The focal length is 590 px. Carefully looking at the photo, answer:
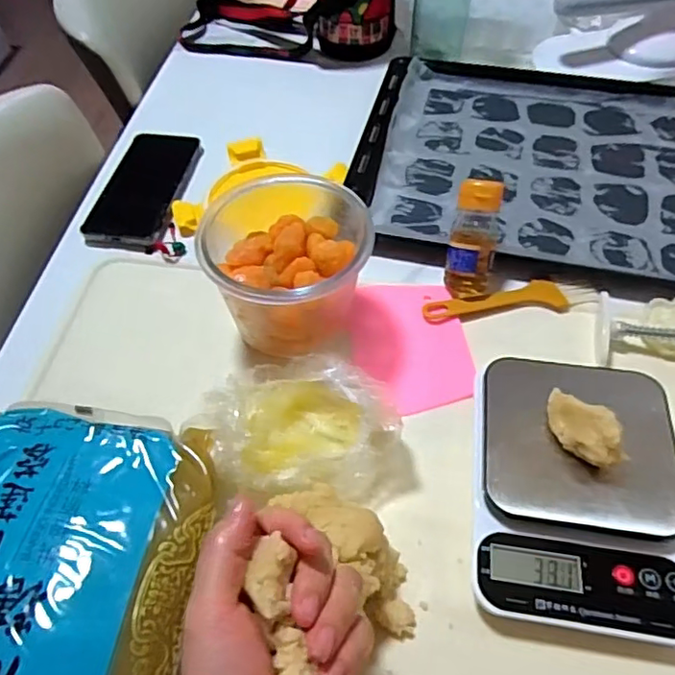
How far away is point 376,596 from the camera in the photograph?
36.4cm

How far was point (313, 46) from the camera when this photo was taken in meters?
0.752

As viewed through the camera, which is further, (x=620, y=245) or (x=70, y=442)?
(x=620, y=245)

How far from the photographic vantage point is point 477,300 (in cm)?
51.0

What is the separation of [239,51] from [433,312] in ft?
1.594

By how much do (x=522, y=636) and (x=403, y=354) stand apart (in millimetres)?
218

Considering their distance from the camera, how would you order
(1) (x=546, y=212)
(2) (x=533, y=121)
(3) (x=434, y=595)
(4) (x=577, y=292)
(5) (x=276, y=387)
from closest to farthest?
(3) (x=434, y=595), (5) (x=276, y=387), (4) (x=577, y=292), (1) (x=546, y=212), (2) (x=533, y=121)

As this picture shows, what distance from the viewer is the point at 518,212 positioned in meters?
0.581

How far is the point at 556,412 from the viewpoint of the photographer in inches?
15.63

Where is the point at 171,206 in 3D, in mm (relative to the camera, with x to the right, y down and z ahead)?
(-164, -128, 574)

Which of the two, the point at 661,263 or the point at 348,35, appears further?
the point at 348,35

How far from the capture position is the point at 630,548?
1.197ft

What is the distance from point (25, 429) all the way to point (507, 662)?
34.8 cm

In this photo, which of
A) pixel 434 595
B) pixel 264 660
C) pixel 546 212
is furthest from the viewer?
pixel 546 212

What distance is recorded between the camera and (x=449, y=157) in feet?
2.068

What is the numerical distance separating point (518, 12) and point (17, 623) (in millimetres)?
821

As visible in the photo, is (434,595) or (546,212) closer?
(434,595)

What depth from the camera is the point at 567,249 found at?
546 mm

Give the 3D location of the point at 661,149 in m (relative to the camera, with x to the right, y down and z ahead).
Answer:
(0.330, -0.191, 0.631)

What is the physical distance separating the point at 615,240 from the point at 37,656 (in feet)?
1.799

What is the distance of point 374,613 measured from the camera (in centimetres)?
35.4

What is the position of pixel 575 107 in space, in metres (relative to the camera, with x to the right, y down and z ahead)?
(0.261, -0.253, 0.676)

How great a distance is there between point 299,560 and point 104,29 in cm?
66.9
